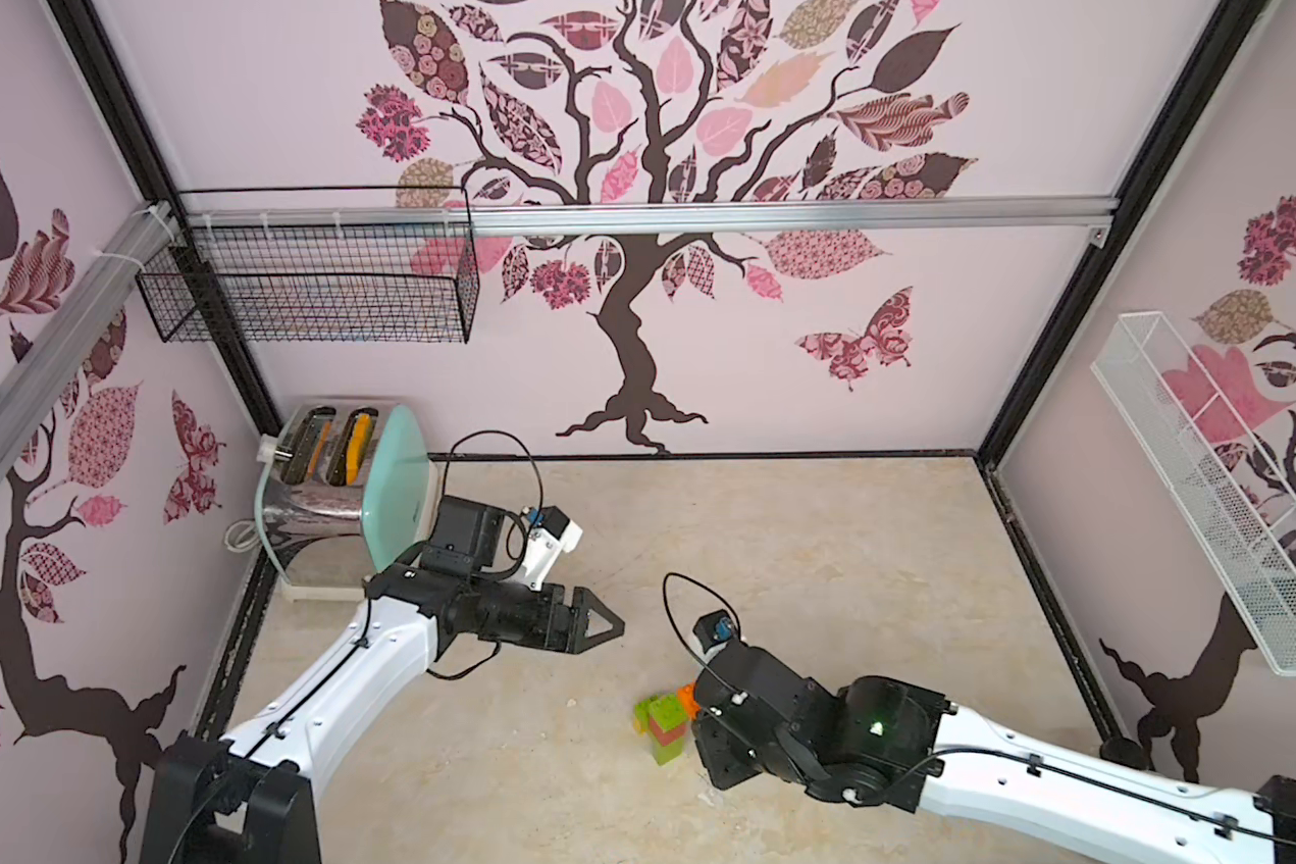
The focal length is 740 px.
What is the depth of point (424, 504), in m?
1.127
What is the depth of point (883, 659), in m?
1.004
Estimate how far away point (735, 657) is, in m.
0.565
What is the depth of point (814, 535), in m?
1.133
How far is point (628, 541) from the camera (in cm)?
113.0
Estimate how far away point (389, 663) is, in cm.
55.0
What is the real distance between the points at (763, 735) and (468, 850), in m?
0.452
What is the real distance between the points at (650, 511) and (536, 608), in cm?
45.2
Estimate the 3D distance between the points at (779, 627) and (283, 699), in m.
0.717
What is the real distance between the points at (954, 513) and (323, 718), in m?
1.018
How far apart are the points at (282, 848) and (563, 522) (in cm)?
42.5
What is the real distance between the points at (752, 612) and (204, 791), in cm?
74.1
